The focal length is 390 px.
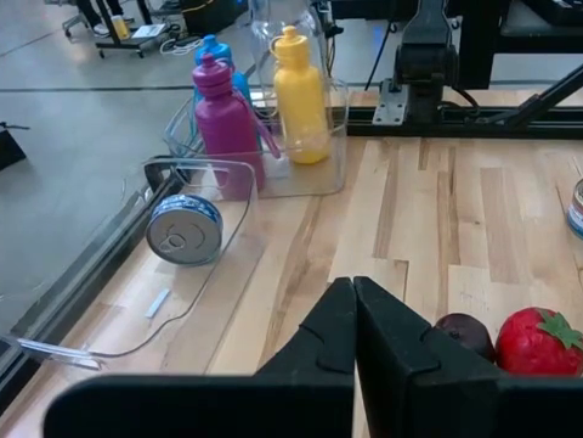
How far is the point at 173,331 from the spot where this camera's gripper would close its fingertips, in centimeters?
36.4

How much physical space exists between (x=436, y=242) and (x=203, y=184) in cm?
35.0

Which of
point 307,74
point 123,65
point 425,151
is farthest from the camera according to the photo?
point 123,65

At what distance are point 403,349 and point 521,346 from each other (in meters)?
0.29

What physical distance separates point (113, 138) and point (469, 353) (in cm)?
309.8

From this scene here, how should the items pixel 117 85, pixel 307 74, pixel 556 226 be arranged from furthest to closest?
pixel 117 85 > pixel 307 74 > pixel 556 226

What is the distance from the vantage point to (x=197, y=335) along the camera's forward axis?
419 millimetres

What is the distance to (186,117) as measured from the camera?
1.969 ft

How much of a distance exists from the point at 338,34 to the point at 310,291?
2.854 feet

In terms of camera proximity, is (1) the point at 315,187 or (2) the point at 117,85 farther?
(2) the point at 117,85

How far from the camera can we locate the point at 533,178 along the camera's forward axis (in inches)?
20.42

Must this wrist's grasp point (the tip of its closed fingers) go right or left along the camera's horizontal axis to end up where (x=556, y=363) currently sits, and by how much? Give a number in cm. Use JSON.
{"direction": "right", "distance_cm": 18.0}

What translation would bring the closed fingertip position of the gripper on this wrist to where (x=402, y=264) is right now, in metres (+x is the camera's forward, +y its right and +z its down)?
(0.336, 0.110, 0.032)

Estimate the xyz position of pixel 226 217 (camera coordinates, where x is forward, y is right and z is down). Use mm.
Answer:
(561, -90, -2)

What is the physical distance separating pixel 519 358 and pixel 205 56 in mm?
468

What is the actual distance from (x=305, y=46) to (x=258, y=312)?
1.179 feet

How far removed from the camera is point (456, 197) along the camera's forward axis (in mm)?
515

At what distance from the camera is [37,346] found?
320 mm

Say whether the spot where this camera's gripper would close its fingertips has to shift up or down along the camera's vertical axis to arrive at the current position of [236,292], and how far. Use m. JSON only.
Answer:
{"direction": "down", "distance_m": 0.064}

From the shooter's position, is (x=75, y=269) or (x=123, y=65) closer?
(x=75, y=269)

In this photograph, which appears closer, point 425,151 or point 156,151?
point 425,151

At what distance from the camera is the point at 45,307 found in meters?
0.46

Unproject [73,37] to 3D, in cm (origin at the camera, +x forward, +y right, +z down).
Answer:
(489.6, -261.5, -218.4)

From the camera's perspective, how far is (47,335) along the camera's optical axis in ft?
1.41

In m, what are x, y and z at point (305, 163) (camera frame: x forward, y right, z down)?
(0.618, 0.023, -0.086)

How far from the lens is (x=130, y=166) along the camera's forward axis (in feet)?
8.19

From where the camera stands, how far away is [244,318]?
42.5cm
